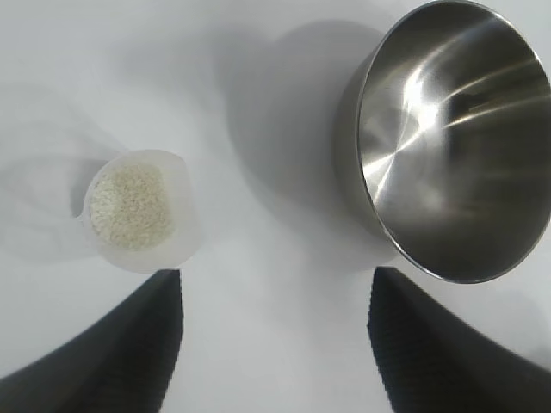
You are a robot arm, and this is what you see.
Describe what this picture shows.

From above, a clear cup holding white grains and a shiny metal bowl sit on a white surface, with two dark gripper fingers at the bottom edge.

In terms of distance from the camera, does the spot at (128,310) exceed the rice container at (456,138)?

nope

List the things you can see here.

A metal bowl, a clear cup of white grains, a white surface and two dark gripper fingers.

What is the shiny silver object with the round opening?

A metal bowl

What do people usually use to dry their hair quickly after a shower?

A hair dryer

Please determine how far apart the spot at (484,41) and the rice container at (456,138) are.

approx. 8.7 cm

